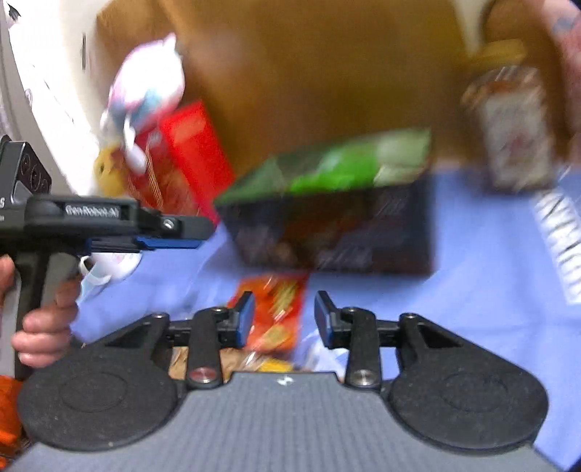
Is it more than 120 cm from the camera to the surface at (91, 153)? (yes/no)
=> no
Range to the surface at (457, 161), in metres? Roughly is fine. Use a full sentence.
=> From the viewpoint of this photo, the surface at (457, 161) is 0.30 m away.
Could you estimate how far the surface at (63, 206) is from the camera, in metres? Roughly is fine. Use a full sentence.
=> Looking through the camera, the surface at (63, 206) is about 0.13 m away.
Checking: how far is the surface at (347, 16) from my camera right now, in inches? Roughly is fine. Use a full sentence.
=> Looking through the camera, the surface at (347, 16) is about 10 in away.
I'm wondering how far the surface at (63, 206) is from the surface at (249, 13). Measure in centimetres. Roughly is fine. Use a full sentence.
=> The distance separating the surface at (249, 13) and the surface at (63, 206) is roughly 35 cm.
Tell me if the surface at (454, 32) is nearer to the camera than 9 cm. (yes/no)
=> no
